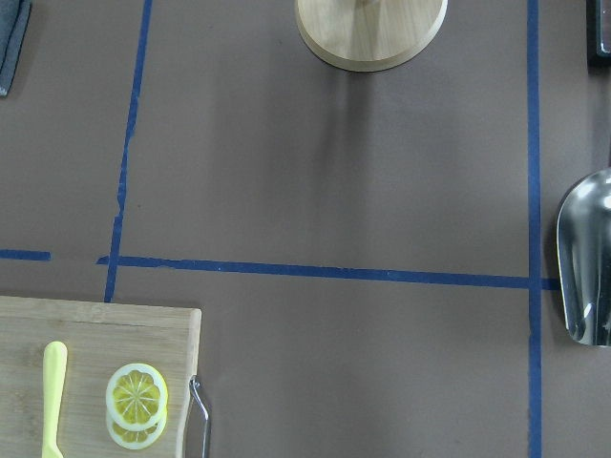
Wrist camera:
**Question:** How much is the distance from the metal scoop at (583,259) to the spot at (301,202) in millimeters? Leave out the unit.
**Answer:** 248

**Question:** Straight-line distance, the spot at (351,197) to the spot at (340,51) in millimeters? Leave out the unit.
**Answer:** 147

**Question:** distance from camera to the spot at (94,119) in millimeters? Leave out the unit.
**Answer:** 478

